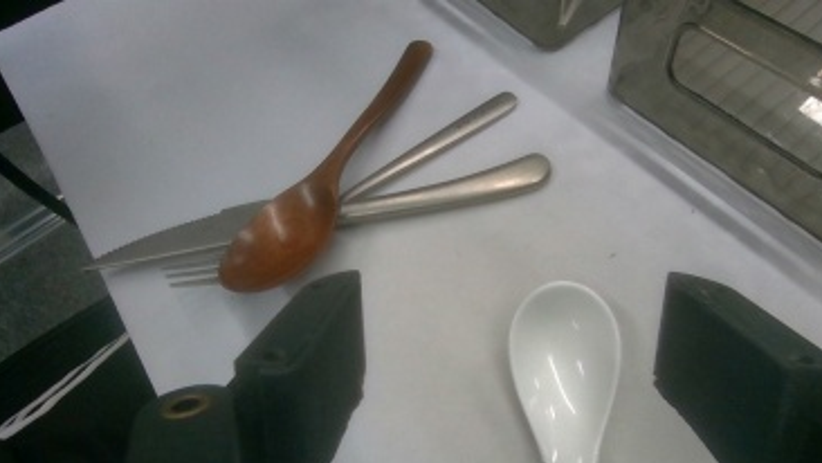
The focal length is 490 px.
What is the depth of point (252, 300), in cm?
22.9
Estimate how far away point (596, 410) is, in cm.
18.8
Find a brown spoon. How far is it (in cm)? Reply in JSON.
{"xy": [284, 239], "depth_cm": 21.2}
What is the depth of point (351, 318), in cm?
9.3
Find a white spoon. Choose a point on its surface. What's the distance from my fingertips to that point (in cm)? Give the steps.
Where the fingertips would meet: at (505, 298), depth ≈ 11.2 cm
White spoon: at (564, 329), depth ≈ 19.4 cm
Ahead = object depth - fingertip depth = 19.4 - 11.2 = 8.2 cm
Right of the fingertips ≈ 3.0 cm
Down from the fingertips ≈ 1.7 cm
Total distance = √(ahead² + right² + down²) = √(8.2² + 3.0² + 1.7²) = 8.9 cm
